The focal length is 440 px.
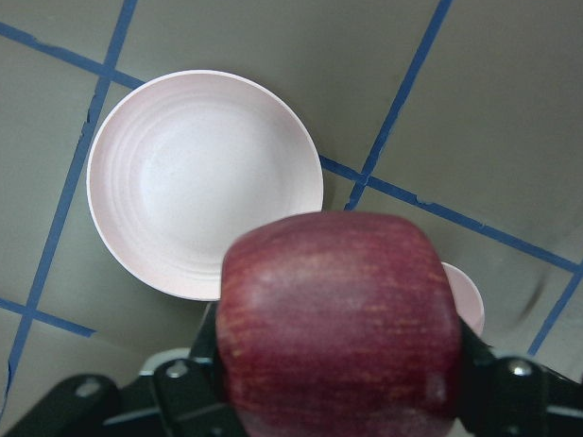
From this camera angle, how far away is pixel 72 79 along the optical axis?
37.4cm

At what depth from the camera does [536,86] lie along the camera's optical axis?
1.289 feet

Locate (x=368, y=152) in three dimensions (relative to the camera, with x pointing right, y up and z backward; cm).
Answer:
(6.9, 6.0, -40.0)

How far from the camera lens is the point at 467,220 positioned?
1.378 feet

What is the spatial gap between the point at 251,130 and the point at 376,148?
0.372ft

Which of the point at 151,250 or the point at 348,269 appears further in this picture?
the point at 151,250

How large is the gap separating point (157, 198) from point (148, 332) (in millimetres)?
136

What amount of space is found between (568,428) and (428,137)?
333mm

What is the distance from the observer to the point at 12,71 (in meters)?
0.370

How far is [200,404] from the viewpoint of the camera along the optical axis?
3.78 inches

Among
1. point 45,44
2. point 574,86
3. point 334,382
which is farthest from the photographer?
point 574,86

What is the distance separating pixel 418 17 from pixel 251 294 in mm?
337

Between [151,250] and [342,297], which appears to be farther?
[151,250]

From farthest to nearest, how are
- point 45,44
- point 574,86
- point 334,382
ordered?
point 574,86 > point 45,44 > point 334,382

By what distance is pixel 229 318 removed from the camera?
12.6 centimetres

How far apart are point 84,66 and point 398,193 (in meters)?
0.294

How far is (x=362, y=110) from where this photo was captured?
1.282 feet

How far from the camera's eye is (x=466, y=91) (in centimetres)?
39.1

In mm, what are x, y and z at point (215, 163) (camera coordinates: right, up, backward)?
(-67, 48, -391)

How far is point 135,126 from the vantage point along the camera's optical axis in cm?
36.8

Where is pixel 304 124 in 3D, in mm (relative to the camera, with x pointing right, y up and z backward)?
(12, 84, -391)

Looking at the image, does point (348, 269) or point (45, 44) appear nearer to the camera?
point (348, 269)

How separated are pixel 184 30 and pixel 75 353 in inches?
12.60
